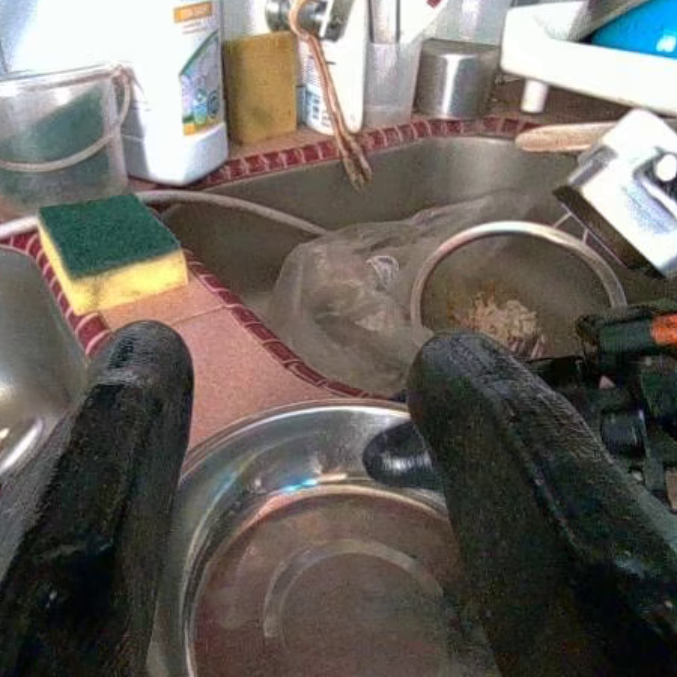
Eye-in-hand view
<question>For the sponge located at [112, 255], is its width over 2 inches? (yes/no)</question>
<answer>yes</answer>
